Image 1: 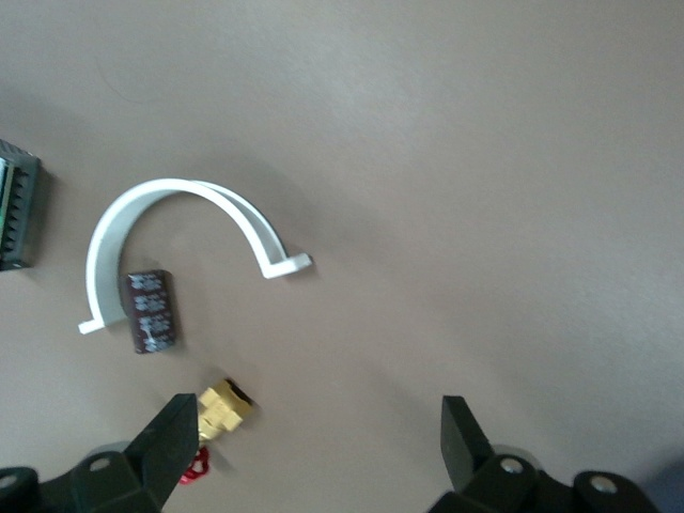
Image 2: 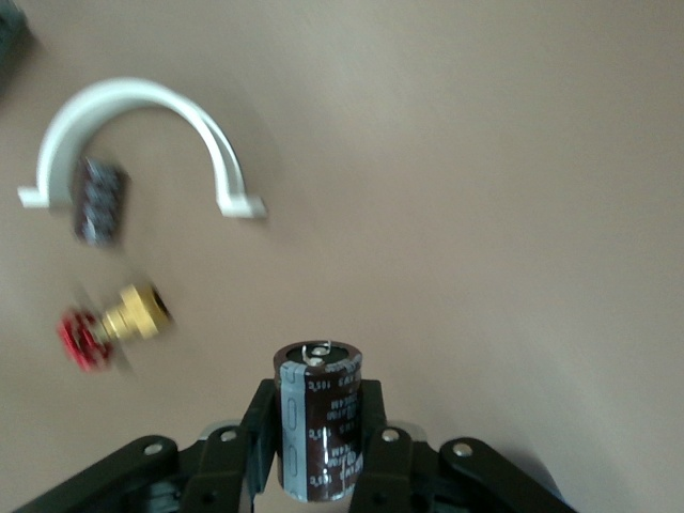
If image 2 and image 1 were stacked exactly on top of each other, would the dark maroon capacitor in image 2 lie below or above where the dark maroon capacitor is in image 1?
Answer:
Above.
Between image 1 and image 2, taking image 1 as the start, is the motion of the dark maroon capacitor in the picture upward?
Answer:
Yes.
